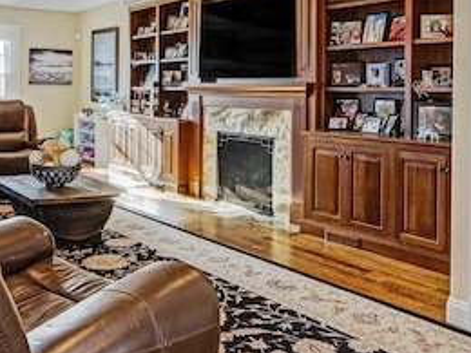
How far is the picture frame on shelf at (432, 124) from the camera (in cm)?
431.6
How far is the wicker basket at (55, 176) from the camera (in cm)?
444.5
